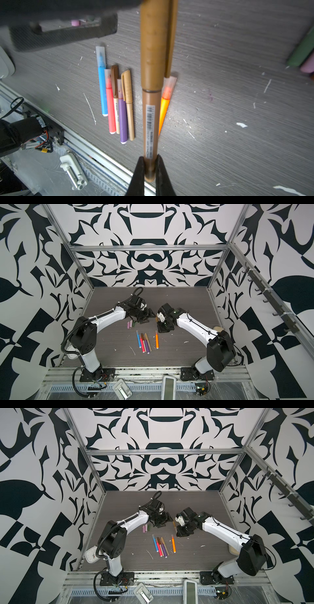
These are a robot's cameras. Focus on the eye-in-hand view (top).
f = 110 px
Is pixel [63, 71] nearer the camera than the brown pen at [150, 122], or is it the reverse?
(1) the brown pen at [150, 122] (2) pixel [63, 71]
Answer: (1)
Estimate how far from the lens pixel [126, 98] is.
(1) 10.1 cm (2) 20.8 cm
Answer: (2)
Is it the case that pixel [55, 165] is closer to the camera than pixel [165, 154]?
(1) Yes (2) No
Answer: (2)
Find the difference in distance from the camera, pixel [87, 188] versus pixel [185, 36].
(1) 20.9 cm (2) 10.6 cm (3) 81.6 cm (4) 41.3 cm
Answer: (1)
What depth would a depth sensor at the camera report for pixel [159, 153]?
(1) 38.9 cm (2) 22.8 cm (3) 113.2 cm (4) 66.3 cm
Answer: (2)
Estimate the distance that separates pixel [55, 165] and the brown pen at [150, 122].
(1) 502.9 cm (2) 54.9 cm (3) 114.8 cm (4) 240.3 cm
Answer: (2)
What is the true 3D distance from pixel [165, 154] to pixel [126, 98]?
(1) 42.8 cm (2) 23.8 cm (3) 13.2 cm
Answer: (3)
How far apart, point to point, are pixel [63, 71] and pixel [159, 153]?
(1) 29.5 cm (2) 14.4 cm
Answer: (1)
